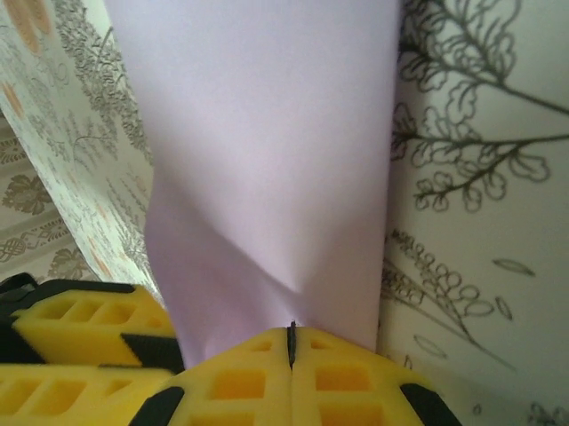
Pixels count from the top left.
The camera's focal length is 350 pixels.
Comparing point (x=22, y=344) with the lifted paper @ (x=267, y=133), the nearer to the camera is the lifted paper @ (x=267, y=133).
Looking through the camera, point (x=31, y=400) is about 90 millimeters away.
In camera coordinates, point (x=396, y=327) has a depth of 72 millimeters.
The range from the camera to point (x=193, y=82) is 83 millimeters.
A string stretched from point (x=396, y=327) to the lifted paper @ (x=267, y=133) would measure 48 millimeters.
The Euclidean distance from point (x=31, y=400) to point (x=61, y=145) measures 214 millimeters.
